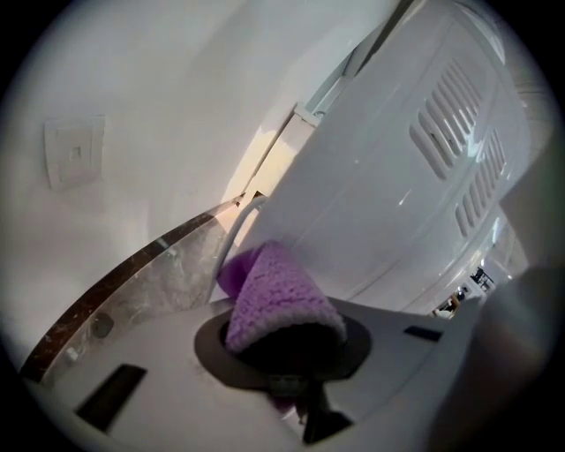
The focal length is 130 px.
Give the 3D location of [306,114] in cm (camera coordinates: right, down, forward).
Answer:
(15.6, -68.3, 65.7)

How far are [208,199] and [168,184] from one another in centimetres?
26.6

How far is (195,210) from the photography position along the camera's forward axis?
1.573 ft

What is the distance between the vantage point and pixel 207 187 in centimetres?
46.6

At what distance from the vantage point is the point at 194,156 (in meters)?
0.30

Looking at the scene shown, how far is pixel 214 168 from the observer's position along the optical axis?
421 millimetres

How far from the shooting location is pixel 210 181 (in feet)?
1.50

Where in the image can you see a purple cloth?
(278,299)

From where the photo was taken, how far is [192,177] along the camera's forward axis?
34.8 centimetres

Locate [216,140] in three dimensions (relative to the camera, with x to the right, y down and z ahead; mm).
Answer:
(-194, -258, 335)

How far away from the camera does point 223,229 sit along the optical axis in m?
0.69

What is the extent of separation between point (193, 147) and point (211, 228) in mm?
428

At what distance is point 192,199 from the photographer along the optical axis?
0.42 meters
